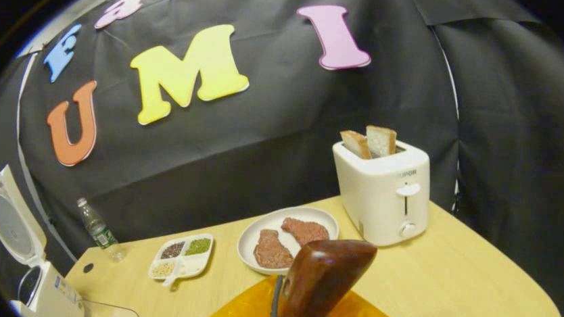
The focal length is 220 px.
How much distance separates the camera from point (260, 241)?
0.404 meters

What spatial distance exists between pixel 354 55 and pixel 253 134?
0.409 m

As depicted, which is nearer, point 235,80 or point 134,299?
point 134,299

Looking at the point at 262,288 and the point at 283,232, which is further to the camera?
the point at 283,232

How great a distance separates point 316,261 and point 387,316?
0.058 meters

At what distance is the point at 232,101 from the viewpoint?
0.595 m

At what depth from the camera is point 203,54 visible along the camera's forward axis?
0.573 meters

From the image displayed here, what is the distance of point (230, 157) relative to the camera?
0.608 meters

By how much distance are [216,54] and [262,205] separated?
21.81 inches

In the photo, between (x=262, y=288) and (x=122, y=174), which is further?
(x=122, y=174)

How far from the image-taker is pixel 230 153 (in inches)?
23.89

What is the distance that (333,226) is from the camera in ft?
1.275

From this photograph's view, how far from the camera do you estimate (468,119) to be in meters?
0.562

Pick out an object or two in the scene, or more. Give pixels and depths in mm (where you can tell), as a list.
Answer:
- light wooden table (468, 295)
- dark brown wooden spoon (320, 282): 61 mm

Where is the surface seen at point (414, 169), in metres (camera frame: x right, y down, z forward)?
(0.186, 0.012, 0.267)

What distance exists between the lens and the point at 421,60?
0.581 metres

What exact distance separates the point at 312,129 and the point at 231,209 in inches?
14.31

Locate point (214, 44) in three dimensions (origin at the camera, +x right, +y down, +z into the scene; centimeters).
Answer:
(-21.1, -41.3, 57.1)
